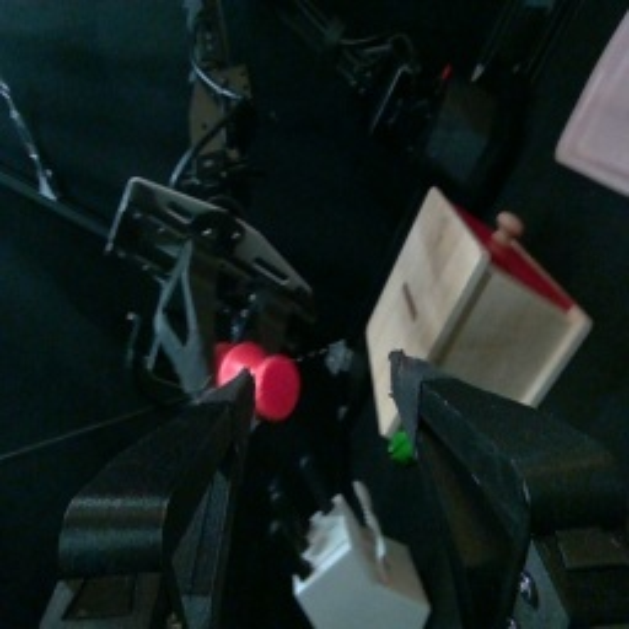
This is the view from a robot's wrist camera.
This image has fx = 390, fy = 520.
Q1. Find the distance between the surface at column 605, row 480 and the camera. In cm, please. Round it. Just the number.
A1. 7

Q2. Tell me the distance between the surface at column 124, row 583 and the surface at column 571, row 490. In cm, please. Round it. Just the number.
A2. 8

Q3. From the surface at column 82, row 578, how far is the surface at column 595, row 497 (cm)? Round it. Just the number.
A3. 9

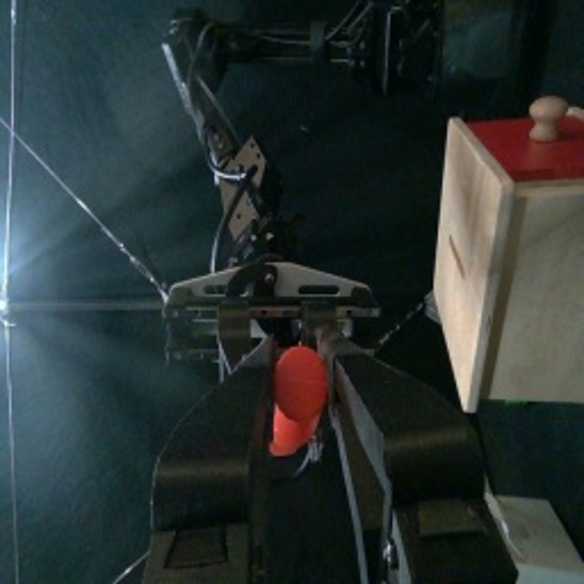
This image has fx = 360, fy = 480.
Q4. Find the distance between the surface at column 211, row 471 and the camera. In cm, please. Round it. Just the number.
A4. 7

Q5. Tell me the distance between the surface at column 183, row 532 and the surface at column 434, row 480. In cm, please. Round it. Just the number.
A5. 5

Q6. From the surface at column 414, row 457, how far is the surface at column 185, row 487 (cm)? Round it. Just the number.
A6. 5

